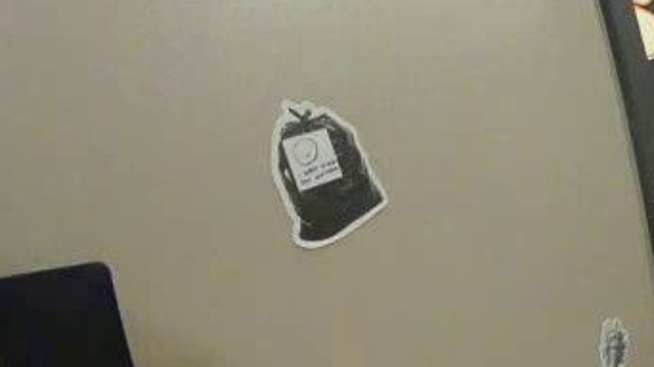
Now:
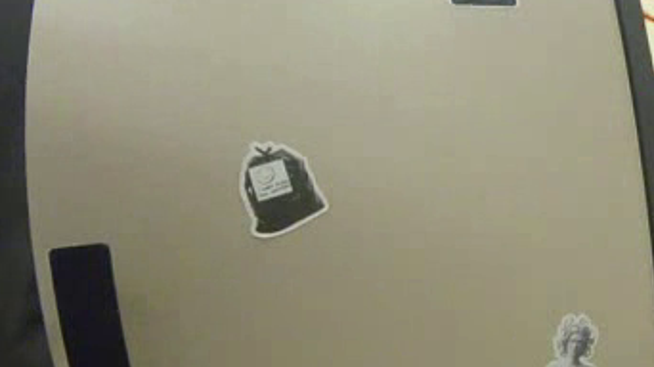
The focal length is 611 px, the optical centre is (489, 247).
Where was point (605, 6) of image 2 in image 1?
out of view
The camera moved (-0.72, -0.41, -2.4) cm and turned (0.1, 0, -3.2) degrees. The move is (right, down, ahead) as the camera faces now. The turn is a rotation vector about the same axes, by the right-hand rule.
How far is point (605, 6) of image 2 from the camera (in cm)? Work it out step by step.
Match in image 1: out of view, so can't triangulate
Estimated depth: about 37.6 cm
